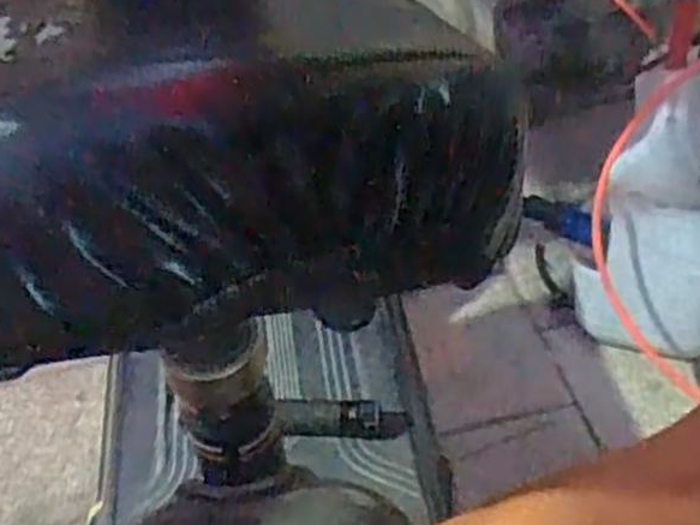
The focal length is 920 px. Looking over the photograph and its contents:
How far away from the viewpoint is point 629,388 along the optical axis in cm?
105.9

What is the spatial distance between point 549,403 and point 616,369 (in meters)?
0.099

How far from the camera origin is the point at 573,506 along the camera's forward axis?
26.3 centimetres

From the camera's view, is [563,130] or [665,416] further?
[563,130]

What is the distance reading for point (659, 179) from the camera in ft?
3.036

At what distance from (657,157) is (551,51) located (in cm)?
56.6

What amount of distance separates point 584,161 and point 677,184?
550 mm

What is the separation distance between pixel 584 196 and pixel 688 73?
37.4 cm

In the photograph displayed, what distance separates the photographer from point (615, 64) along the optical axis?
4.746ft

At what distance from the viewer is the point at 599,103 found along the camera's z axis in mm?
1437

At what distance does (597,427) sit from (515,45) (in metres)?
0.648

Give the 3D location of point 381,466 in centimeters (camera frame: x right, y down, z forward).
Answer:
(2.1, 14.0, 63.3)

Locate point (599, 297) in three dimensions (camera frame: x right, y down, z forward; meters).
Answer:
(0.289, 0.040, 1.060)

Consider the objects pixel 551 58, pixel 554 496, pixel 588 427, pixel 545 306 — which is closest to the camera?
pixel 554 496

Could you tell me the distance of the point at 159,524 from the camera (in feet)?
1.378

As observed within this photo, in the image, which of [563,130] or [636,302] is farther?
[563,130]

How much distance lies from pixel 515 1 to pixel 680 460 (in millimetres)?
1272

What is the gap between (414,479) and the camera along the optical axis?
0.622m

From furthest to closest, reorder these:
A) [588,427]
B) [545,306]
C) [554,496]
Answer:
[545,306] > [588,427] > [554,496]

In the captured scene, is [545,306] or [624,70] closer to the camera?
[545,306]

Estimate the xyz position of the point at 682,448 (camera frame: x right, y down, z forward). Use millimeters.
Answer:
(109, 61, 300)

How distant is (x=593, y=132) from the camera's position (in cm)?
145.4

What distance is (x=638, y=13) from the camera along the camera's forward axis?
1.490 metres
